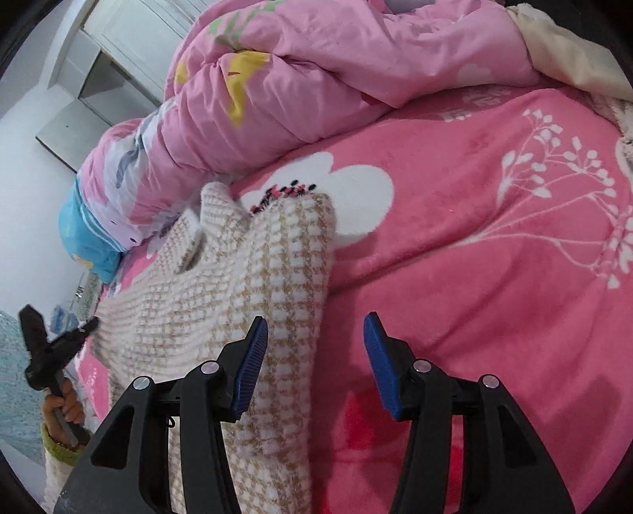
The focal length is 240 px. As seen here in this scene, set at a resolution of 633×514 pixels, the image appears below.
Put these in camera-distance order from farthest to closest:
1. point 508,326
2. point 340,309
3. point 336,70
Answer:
point 336,70 > point 340,309 > point 508,326

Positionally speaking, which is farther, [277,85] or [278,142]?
[278,142]

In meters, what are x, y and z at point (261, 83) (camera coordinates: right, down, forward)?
(-0.066, -0.220, 0.236)

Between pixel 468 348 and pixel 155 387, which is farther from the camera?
pixel 468 348

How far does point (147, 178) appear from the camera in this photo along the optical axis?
323 millimetres

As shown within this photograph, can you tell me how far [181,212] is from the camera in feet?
1.367

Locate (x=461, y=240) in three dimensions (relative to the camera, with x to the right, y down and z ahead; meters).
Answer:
(0.101, -0.014, 0.146)

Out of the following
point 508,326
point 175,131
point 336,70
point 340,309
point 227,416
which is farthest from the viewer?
point 175,131

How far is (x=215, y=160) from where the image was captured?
31.9cm

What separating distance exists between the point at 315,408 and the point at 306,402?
22 mm

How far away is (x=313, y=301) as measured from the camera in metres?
0.142

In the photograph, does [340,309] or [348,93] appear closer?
[340,309]

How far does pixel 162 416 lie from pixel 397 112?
0.346 metres

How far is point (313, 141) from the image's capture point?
0.297 meters

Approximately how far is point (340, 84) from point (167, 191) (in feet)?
1.042

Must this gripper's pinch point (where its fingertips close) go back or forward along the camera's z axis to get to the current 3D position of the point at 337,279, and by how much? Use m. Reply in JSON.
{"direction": "forward", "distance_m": 0.043}

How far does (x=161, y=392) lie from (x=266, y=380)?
0.059 metres

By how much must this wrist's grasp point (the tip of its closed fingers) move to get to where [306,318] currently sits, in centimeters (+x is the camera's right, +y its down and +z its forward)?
(-0.6, -0.4, 0.8)

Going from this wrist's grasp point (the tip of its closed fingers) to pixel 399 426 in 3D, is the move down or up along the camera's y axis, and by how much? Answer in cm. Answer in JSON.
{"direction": "down", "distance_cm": 5.7}

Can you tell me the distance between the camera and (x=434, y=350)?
0.411 ft

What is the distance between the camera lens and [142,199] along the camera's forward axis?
1.166 feet

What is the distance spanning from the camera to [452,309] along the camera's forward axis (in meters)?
0.131

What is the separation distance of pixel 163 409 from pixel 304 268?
0.108 meters

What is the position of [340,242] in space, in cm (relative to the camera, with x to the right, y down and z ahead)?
(2.0, -1.6, 19.6)

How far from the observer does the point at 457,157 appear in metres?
0.178

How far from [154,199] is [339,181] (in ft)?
1.112

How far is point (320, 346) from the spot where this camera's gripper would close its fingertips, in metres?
0.036
